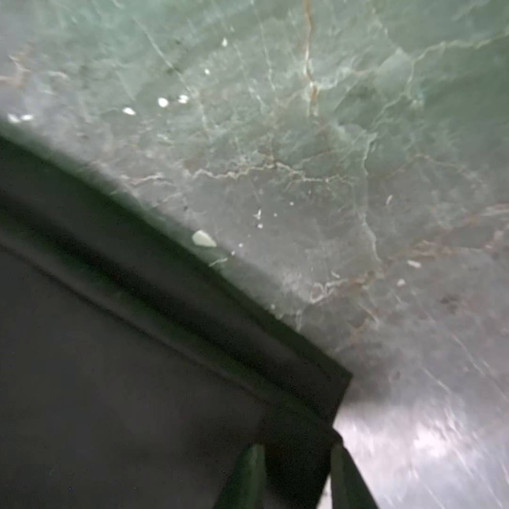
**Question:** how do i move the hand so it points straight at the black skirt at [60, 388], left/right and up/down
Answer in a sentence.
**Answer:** The move is 3.5in left and 0.1in up.

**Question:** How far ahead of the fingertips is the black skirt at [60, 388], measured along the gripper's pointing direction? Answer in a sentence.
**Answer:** I'd say 1.0in.

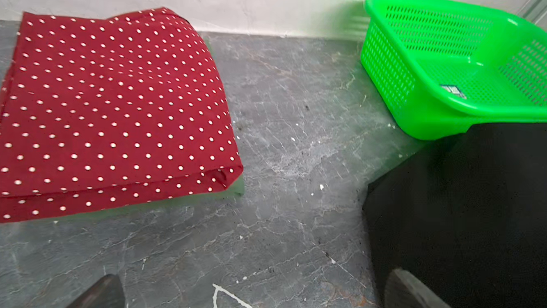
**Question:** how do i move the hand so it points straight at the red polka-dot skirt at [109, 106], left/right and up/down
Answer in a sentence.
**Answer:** The move is 5.1in left and 0.0in up.

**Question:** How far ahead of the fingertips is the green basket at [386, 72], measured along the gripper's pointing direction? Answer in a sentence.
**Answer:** I'd say 13.7in.

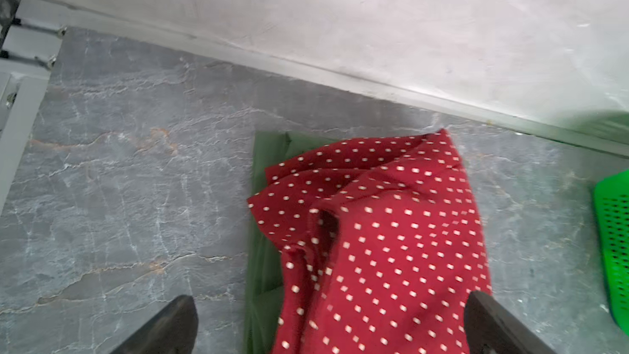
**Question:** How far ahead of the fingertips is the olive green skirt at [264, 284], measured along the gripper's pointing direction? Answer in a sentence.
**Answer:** I'd say 4.0in.

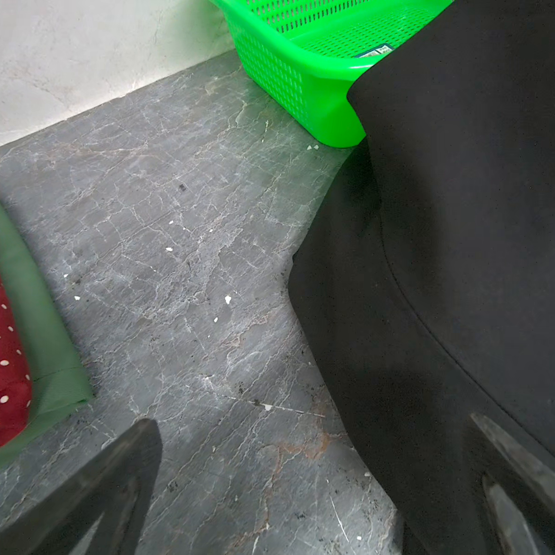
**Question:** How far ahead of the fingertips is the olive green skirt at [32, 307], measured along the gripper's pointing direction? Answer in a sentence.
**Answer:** I'd say 4.5in.

